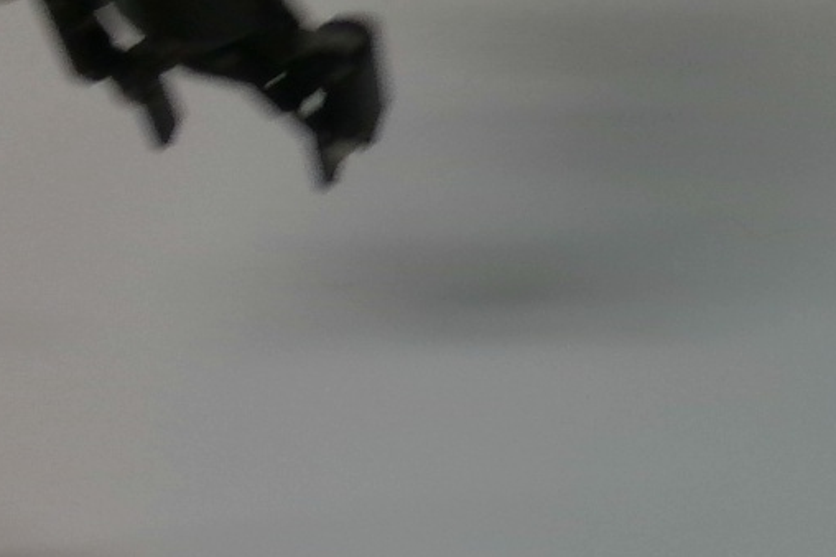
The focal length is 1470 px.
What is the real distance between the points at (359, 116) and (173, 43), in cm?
8.8
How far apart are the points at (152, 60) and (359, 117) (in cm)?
9.1
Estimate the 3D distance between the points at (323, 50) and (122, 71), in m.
0.105
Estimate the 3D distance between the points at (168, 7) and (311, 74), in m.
0.096
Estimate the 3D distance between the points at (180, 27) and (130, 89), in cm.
10.6
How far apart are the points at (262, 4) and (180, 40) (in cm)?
3.6
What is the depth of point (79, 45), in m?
0.646
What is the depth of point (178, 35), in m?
0.580
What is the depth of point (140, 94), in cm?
67.8
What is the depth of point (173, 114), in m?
0.711
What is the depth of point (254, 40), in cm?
61.4
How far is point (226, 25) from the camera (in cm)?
58.3
